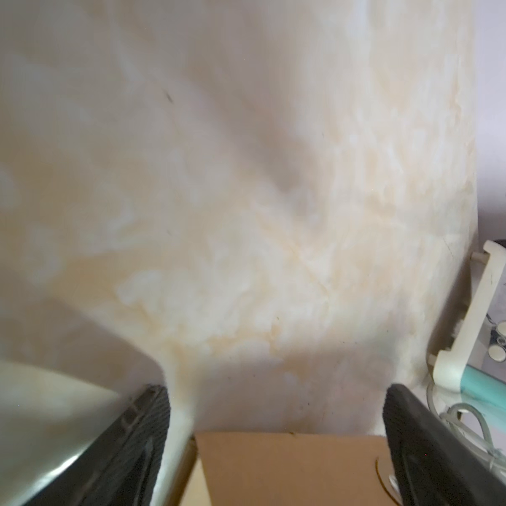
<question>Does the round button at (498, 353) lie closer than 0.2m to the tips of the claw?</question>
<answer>nope</answer>
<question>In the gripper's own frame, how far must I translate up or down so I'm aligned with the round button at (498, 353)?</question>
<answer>0.139m down</answer>
